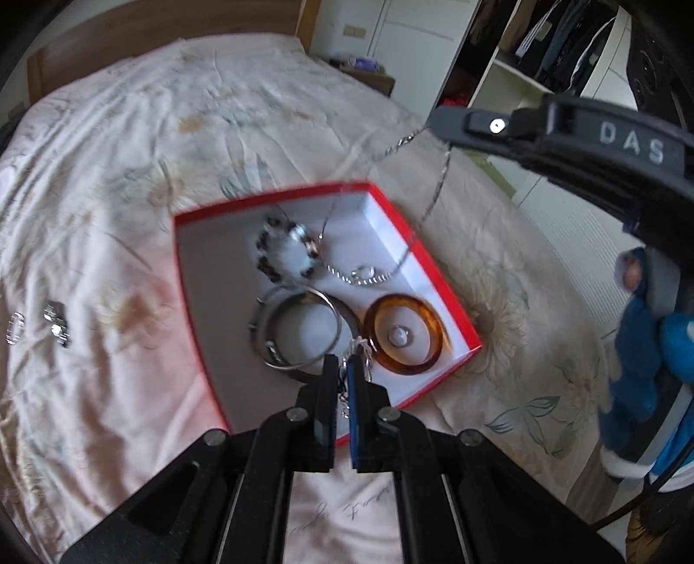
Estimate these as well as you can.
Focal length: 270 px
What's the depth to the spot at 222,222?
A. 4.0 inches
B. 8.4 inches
B
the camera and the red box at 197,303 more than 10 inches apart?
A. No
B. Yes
A
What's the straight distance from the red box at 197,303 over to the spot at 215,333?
1.2 inches.
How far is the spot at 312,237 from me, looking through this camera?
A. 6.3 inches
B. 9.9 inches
B
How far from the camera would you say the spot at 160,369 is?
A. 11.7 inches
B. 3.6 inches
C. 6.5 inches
C
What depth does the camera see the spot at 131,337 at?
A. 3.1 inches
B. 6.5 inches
B
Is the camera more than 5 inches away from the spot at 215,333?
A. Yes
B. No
A
